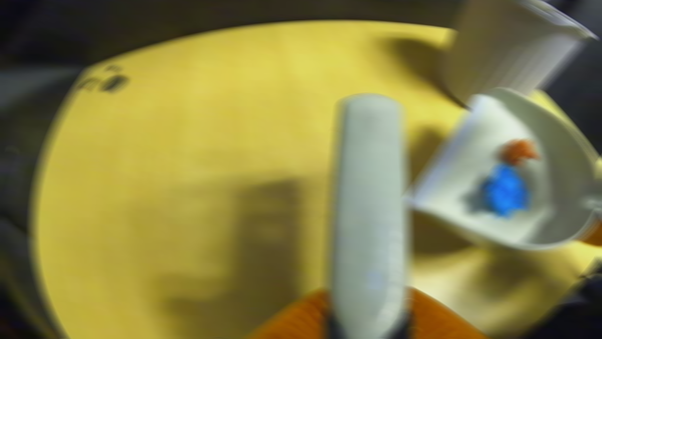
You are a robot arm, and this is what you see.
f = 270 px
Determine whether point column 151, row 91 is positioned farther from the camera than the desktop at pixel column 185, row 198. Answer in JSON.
{"value": true}
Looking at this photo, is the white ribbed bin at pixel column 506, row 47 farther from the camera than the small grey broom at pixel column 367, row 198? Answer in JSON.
{"value": true}
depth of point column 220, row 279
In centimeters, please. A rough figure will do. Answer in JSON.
{"value_cm": 21}
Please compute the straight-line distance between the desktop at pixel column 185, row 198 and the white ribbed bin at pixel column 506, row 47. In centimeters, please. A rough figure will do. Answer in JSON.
{"value_cm": 42}
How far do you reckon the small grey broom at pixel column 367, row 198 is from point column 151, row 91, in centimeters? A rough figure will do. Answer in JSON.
{"value_cm": 34}
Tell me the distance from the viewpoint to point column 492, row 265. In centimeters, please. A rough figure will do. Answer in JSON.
{"value_cm": 20}
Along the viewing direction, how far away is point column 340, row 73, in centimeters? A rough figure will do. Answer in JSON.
{"value_cm": 33}
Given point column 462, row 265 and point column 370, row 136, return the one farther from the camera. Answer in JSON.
{"value": "point column 462, row 265"}
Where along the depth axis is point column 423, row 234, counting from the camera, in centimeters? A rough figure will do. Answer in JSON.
{"value_cm": 23}
